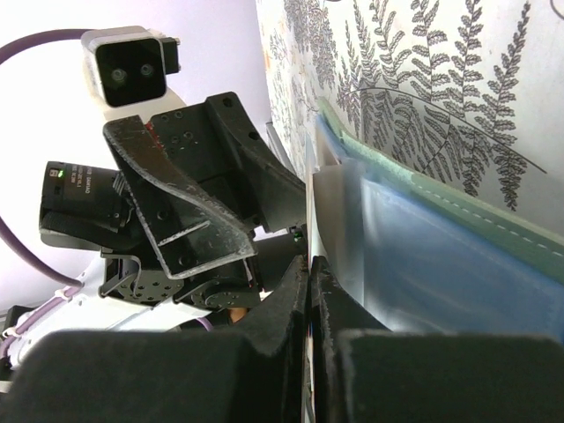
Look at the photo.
- What's the depth of point 92,160 in this frame? Report lengths in inches.
- approx. 25.9 inches
- Checking: how far is point 459,88 from my camera right now? Report lengths in inches.
- approx. 4.3 inches
- Give me the depth of point 300,110. Report lengths in inches.
- approx. 14.0 inches
- Tell me the distance from the camera to point 66,181. Report lengths in inches.
- approx. 11.6 inches
- From where the camera is, is point 524,296 the more distant one compared to point 131,167?
- no
